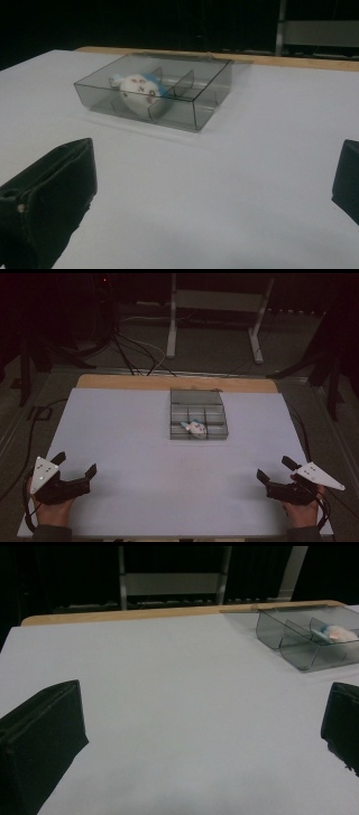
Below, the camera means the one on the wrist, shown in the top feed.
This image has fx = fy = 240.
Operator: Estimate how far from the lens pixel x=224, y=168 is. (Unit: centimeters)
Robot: 23.3
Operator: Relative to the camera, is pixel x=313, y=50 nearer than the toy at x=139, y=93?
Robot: no
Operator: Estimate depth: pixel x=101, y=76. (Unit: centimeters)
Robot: 37.1
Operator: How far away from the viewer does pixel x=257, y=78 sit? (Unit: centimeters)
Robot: 38.4
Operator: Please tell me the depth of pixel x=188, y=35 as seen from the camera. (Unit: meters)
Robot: 1.734
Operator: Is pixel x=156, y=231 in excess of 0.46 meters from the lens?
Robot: no
